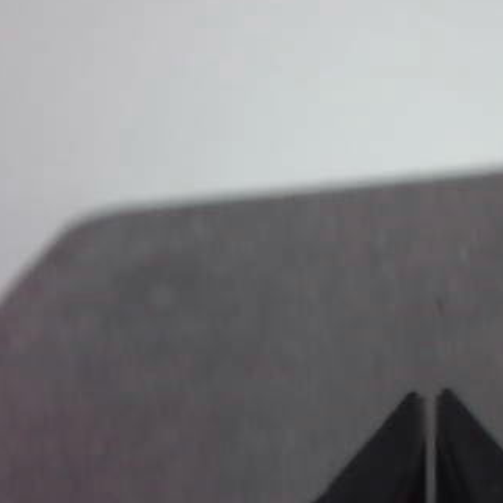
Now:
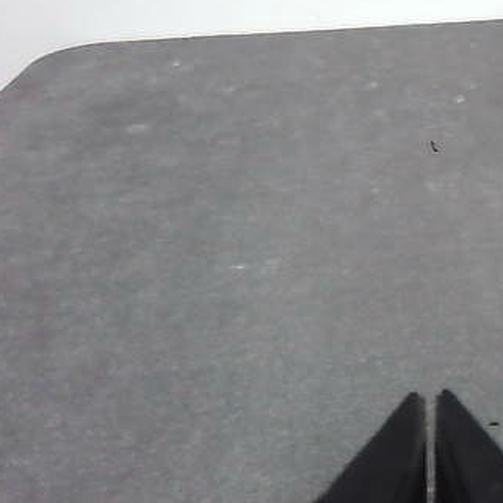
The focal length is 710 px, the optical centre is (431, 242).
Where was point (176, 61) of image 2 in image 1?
[200, 224]
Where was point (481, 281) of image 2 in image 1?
hidden
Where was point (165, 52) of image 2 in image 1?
[190, 215]
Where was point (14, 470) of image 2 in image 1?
out of view
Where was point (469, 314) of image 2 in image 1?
hidden
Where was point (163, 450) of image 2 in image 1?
out of view
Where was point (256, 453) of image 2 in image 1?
out of view
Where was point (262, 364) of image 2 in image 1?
out of view
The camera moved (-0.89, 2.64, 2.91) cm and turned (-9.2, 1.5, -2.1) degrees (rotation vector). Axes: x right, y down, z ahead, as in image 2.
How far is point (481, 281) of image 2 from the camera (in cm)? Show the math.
In image 1: hidden, so can't triangulate
Estimated depth: about 34.7 cm
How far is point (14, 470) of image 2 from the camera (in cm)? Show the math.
In image 1: out of view, so can't triangulate
Estimated depth: about 26.0 cm
